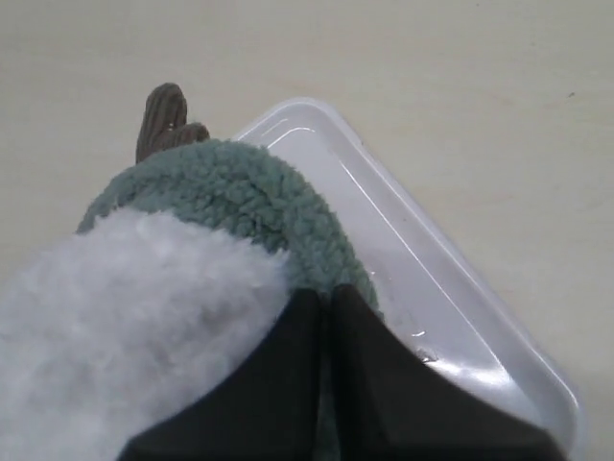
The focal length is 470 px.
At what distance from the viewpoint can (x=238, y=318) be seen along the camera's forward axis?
120mm

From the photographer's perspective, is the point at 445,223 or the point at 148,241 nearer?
the point at 148,241

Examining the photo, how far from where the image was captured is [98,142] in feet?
1.160

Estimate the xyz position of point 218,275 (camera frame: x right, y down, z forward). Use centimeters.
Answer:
(-2.3, 1.7, 12.4)

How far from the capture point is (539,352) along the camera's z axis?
24.5 centimetres

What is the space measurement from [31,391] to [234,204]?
0.220ft

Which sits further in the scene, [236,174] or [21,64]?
[21,64]

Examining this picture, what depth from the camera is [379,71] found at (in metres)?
0.323

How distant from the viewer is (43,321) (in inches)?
4.64

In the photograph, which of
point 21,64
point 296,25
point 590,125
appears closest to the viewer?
point 590,125

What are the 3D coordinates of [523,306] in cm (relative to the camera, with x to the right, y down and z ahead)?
(11.9, 5.2, 26.1)

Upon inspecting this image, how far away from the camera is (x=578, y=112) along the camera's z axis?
0.286 meters

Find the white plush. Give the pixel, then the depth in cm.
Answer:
(126, 308), 11.7 cm

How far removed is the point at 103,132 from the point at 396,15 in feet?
0.754

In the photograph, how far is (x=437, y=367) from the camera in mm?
260

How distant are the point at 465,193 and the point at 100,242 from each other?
21.8 cm

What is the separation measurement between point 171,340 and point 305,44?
0.905 feet

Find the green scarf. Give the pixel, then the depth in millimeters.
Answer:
[240,187], 139 millimeters

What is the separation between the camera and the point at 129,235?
130mm
